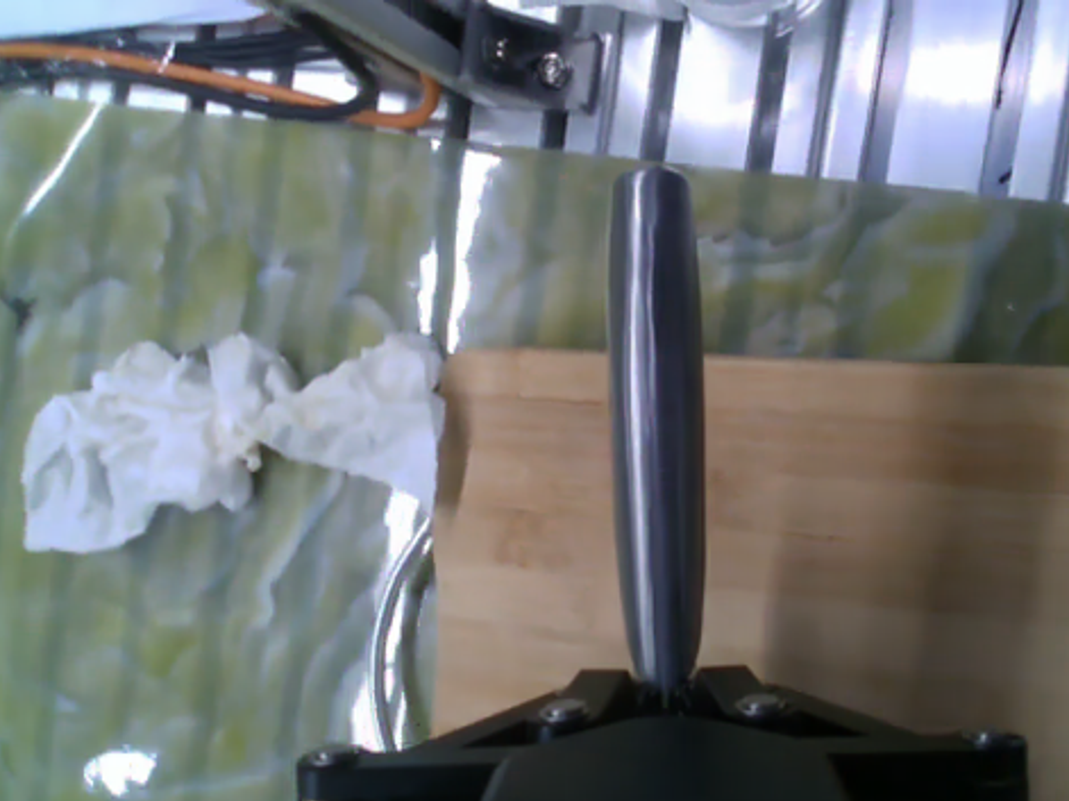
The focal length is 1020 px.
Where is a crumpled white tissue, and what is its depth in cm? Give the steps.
Pixel: (223, 436)
Edge pixels: (218, 341), (241, 507)
Apparent span = sqrt((241 - 218)^2 + (507 - 341)^2) = 168 px
Actual span: about 6.6 cm
Distance = focal length * actual span / apparent span = 1020 * 6.6 / 168 = 40.1 cm
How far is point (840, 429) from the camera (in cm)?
33.3
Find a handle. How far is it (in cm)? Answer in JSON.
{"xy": [654, 409], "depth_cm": 15.3}
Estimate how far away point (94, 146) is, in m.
0.432
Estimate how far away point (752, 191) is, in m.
0.358
